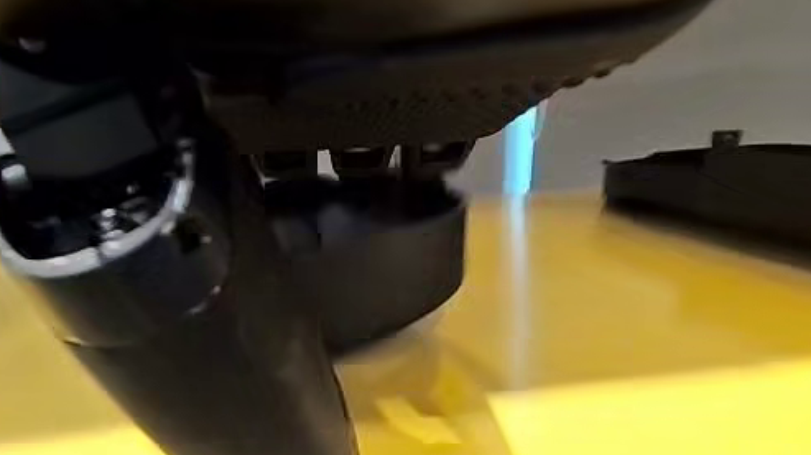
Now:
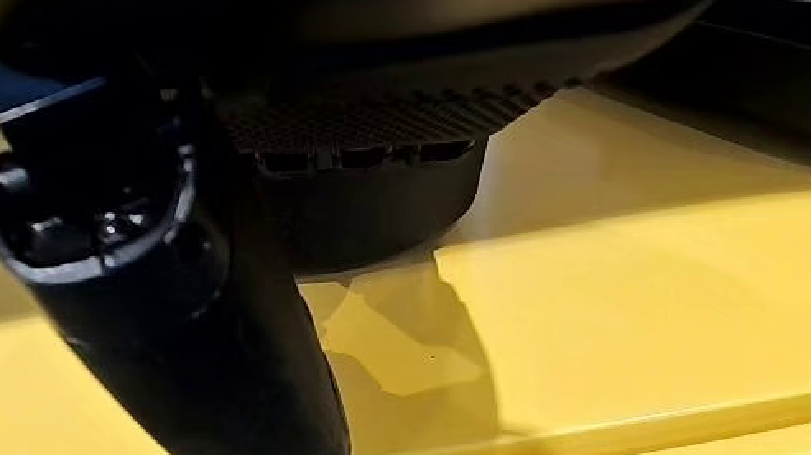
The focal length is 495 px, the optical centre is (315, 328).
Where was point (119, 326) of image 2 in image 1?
on the gripper
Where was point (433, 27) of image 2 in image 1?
on the gripper
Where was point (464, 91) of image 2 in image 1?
on the gripper
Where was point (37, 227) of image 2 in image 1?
on the gripper
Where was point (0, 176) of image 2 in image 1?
on the gripper
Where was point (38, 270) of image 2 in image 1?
on the gripper
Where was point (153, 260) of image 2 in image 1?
on the gripper
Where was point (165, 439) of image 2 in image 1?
on the gripper
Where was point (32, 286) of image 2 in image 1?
on the gripper
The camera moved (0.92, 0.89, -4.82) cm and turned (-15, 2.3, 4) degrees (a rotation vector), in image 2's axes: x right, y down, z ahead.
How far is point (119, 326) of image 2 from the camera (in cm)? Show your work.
Same point in image 1: it moves with the camera, so can't triangulate
Estimated depth ≈ 5.8 cm
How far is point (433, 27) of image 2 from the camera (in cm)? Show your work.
Same point in image 1: it moves with the camera, so can't triangulate
Estimated depth ≈ 4.8 cm
